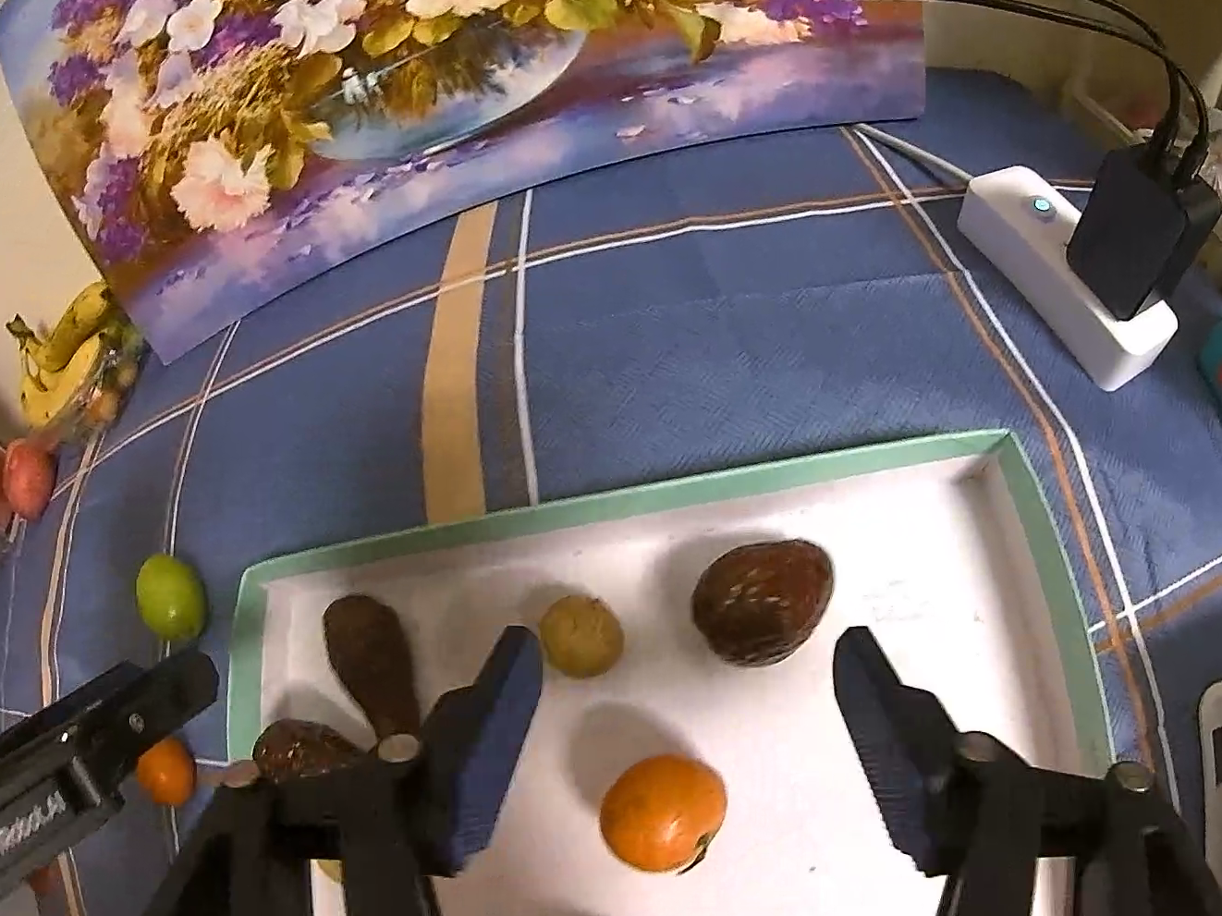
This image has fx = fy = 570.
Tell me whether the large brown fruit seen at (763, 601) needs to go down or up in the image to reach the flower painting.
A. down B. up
B

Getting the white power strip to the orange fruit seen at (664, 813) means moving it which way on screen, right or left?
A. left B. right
A

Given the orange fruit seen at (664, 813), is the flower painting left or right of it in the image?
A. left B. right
A

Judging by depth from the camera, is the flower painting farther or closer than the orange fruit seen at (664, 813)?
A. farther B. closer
A

